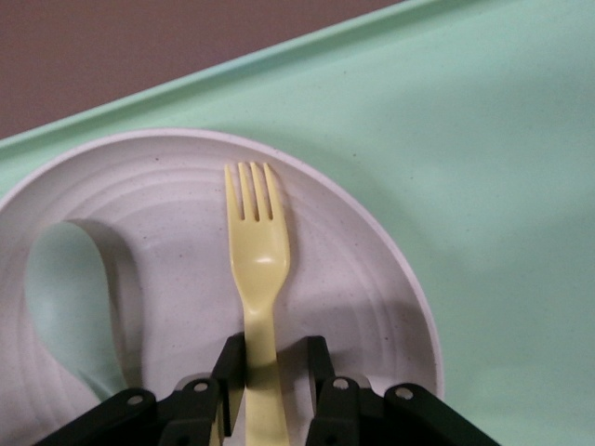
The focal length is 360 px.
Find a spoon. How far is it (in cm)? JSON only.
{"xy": [67, 295], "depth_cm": 13.7}
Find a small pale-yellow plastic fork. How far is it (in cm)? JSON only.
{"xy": [258, 241], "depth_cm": 13.8}
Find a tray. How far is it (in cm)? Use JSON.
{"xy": [447, 111], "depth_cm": 14.0}
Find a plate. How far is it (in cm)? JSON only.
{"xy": [145, 190], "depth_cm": 14.2}
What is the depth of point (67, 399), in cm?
15.6
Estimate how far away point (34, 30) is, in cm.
15.4
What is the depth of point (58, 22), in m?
0.152
